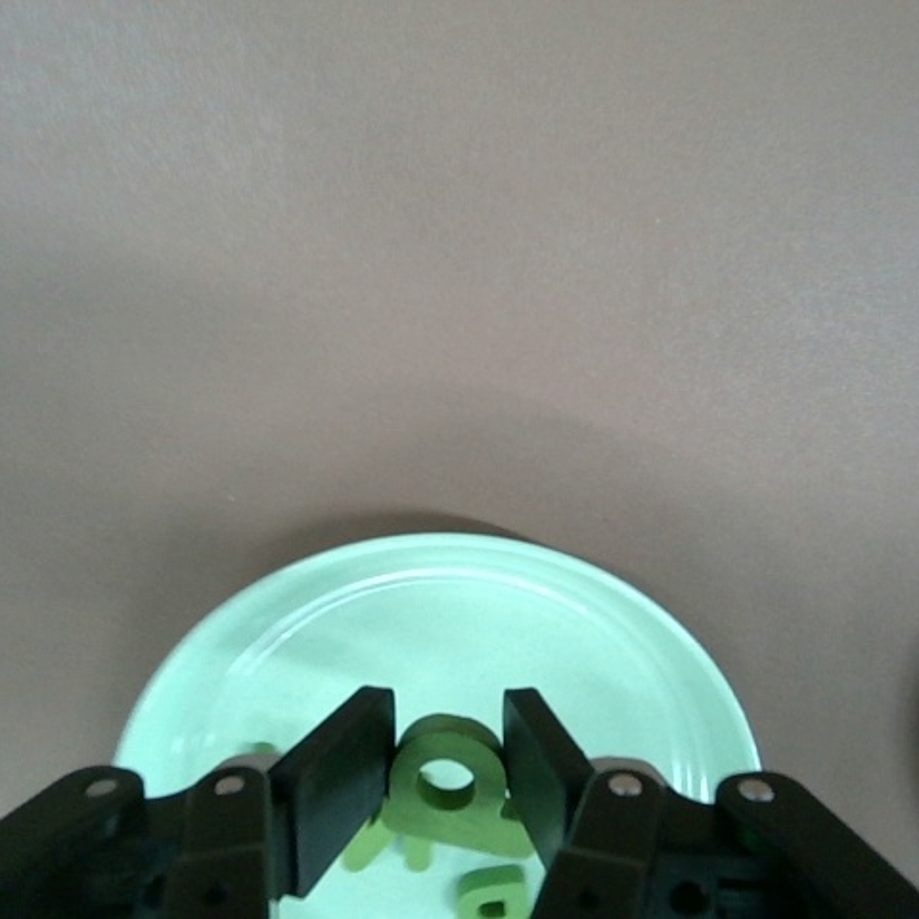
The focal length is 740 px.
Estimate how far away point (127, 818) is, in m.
0.105
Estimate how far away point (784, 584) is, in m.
0.240
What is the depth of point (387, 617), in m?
0.231
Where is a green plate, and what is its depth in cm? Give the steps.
Pixel: (452, 621)
Edge pixels: (164, 664), (715, 668)
Span in pixels = √((715 − 164)² + (668 − 664)²) = 551 px
Actual span ≈ 15.6 cm
Distance = focal length × actual span ÷ span in pixels = 740 × 15.6 ÷ 551 = 21.0 cm
